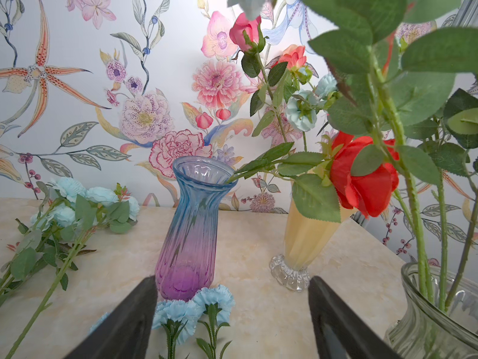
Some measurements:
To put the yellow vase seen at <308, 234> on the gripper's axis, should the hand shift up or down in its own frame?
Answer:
down
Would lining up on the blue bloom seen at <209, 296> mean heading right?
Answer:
no
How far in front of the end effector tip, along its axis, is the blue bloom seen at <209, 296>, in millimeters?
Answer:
135 mm
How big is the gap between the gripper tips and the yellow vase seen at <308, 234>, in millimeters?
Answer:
320 mm
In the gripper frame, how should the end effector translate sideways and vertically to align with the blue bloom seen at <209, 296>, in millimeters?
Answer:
left 37 mm, down 206 mm
